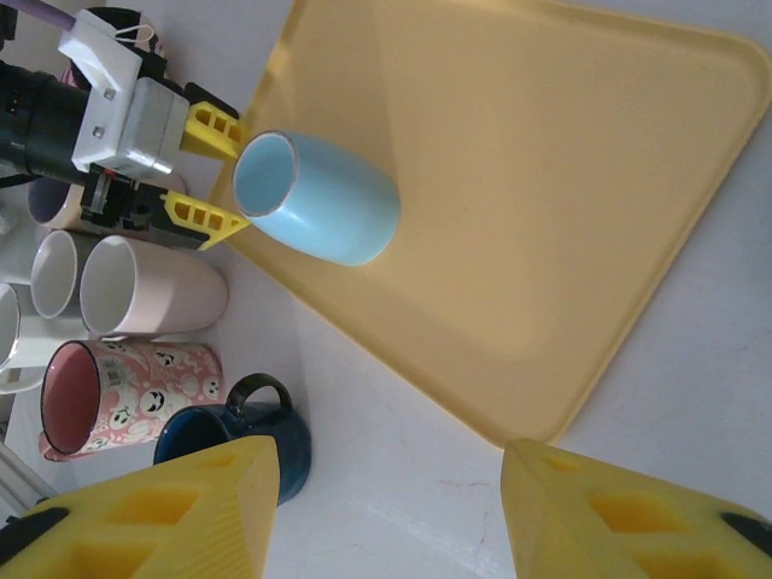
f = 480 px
**Scanning the photo from top to bottom, do you reach the mug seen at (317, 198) after the handle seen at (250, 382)?**
no

**Suppose a check flags an error unless the mug sits right of the gripper from the camera's view. Would the check pass?**
no

**Which half of the frame is the worse place to drop a tool that must not touch the handle, right or left?**
left

**If this image were projected onto a see-through screen, is the handle on the left or right for viewers on the projector's side?**
left

**To tow the tray seen at (559, 141) closer to the centre of the photo, which side of it should the rope be tied to, right or left?**
left

**After the wrist spins the camera 180 degrees about its viewing axis, where does the tray seen at (559, 141) appear, right or left?**
left

